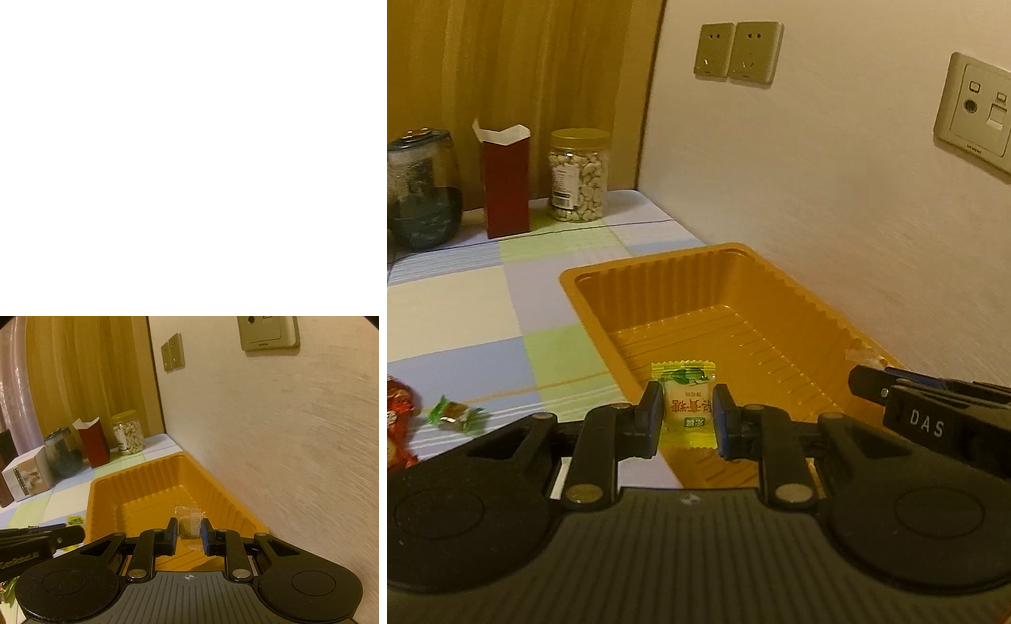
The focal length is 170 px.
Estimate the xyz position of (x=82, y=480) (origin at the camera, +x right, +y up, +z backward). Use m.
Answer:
(-0.330, -0.001, -0.487)

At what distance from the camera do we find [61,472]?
0.50m

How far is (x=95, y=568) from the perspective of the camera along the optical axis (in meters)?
0.06

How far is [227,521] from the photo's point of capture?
237 mm

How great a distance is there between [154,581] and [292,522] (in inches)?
7.85

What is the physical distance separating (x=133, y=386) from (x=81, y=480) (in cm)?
38.4

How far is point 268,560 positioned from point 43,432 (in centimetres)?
78.0

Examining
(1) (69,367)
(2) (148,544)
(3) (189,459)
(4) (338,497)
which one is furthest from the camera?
(1) (69,367)

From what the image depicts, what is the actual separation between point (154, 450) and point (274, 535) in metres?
0.45

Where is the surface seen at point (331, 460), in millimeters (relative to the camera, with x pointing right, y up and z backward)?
(128, 17, -119)

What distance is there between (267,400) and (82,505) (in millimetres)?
430

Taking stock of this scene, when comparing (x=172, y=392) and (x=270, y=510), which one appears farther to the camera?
(x=172, y=392)

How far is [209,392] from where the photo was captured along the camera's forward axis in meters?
0.29

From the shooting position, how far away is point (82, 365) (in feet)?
1.51

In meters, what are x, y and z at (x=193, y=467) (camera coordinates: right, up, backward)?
(0.010, 0.024, -0.326)

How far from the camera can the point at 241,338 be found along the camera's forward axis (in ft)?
0.51

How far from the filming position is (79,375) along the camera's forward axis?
0.48 m

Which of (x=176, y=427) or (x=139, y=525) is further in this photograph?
(x=176, y=427)

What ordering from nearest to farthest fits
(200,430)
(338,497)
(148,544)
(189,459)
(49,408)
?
(148,544) → (338,497) → (189,459) → (200,430) → (49,408)

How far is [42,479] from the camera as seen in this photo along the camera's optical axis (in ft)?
1.49

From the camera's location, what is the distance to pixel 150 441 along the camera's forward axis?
0.65 metres

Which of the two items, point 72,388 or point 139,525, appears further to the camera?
point 72,388

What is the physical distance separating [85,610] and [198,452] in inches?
16.64
